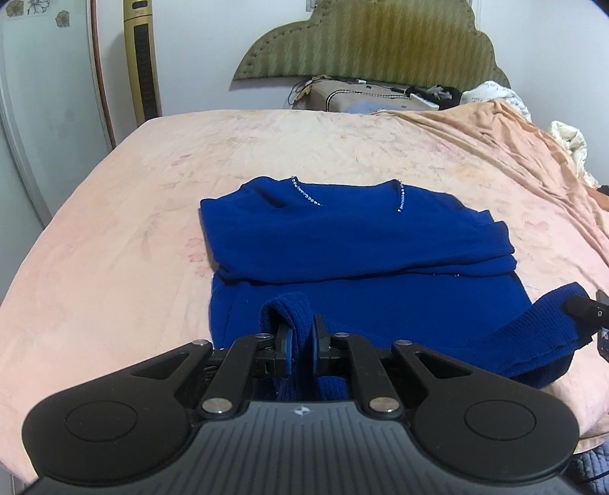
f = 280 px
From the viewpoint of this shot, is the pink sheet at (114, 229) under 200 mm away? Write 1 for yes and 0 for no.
0
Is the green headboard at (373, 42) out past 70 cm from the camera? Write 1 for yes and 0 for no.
1
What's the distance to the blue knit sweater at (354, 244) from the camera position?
Estimated at 34.8 cm.
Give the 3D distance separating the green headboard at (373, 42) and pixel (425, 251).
I'd say 150.4 cm.
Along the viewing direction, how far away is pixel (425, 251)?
I'd estimate 33.7 cm.
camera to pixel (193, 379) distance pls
7.3 cm, roughly.
